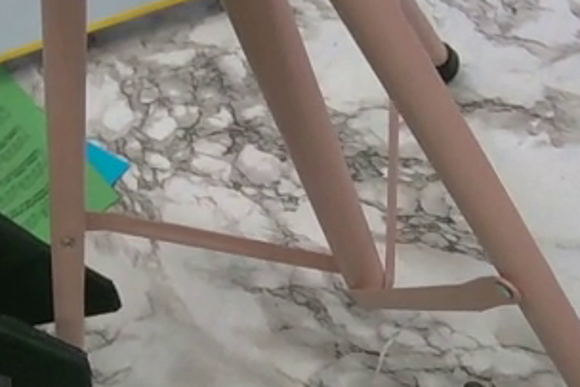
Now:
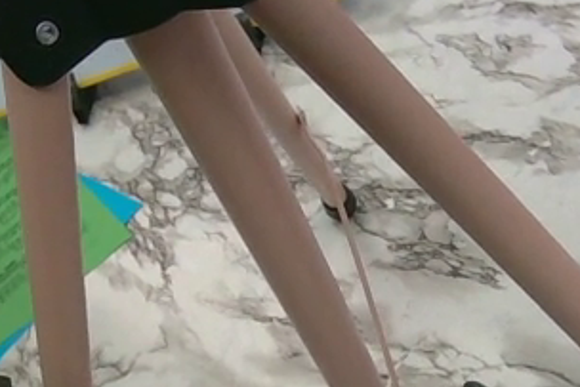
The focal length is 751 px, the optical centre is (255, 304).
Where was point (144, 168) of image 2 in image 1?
[132, 127]
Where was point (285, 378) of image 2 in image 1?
[274, 351]
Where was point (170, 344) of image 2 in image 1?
[157, 312]
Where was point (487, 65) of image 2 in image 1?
[491, 28]
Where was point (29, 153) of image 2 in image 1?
moved
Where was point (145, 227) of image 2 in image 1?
[133, 189]
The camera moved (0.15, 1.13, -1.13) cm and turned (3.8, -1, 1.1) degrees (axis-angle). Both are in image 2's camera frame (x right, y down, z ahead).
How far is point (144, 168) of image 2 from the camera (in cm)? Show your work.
In image 1: (132, 127)
Lens distortion: small
Corrected for the turn = (132, 127) rotated by (-3.8, 1, -1.1) degrees = (144, 181)
Parallax in y = 181 − 168 = 13 px
Pixels from centre = 181 − 304 = -123 px
Depth = (focal length × move down − pixels from centre × move ahead) / parallax = (751 × 1.13 − (-123) × (-1.13)) / 13 = (848.63 − 138.99) / 13 = 709.64 / 13 = 54.6 cm
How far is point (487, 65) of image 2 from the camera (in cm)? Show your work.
In image 1: (491, 28)
Lens distortion: small
Corrected for the turn = (491, 28) rotated by (-3.8, 1, -1.1) degrees = (495, 77)
Parallax in y = 77 − 65 = 12 px
Pixels from centre = 77 − 304 = -227 px
Depth = (focal length × move down − pixels from centre × move ahead) / parallax = (751 × 1.13 − (-227) × (-1.13)) / 12 = (848.63 − 256.51) / 12 = 592.12 / 12 = 49.3 cm
